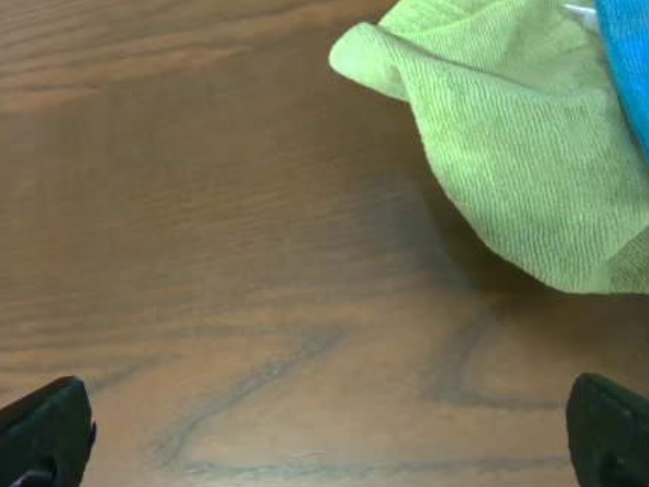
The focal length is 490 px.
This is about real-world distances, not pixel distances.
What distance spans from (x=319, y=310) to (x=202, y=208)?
9.0cm

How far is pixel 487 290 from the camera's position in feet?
0.767

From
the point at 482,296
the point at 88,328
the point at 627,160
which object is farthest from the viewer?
the point at 88,328

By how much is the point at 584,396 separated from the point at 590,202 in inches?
4.64

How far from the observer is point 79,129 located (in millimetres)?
312

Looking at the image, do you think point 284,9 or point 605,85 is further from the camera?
point 284,9

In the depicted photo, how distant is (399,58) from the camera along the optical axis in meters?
0.214

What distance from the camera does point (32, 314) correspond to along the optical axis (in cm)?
28.2

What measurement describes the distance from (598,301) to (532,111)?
0.093 m

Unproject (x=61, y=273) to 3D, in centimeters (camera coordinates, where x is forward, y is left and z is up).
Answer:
(28.5, 15.3, -1.8)

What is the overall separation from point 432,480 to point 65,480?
0.171 meters

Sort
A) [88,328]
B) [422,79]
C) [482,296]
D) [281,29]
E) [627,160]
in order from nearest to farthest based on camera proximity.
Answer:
[627,160]
[422,79]
[482,296]
[88,328]
[281,29]

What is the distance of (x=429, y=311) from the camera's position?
237mm

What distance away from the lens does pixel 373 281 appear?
0.808 ft

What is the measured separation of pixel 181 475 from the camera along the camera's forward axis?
240 millimetres

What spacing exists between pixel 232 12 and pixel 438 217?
19.0 centimetres

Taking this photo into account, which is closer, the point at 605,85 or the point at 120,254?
the point at 605,85

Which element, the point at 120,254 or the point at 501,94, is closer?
the point at 501,94

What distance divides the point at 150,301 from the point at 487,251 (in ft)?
0.586

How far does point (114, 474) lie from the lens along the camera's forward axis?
24.6cm

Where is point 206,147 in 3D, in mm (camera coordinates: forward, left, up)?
(288, 69, 56)

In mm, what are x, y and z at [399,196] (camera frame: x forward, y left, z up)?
(255, -39, 25)

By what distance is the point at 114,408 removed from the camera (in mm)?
256
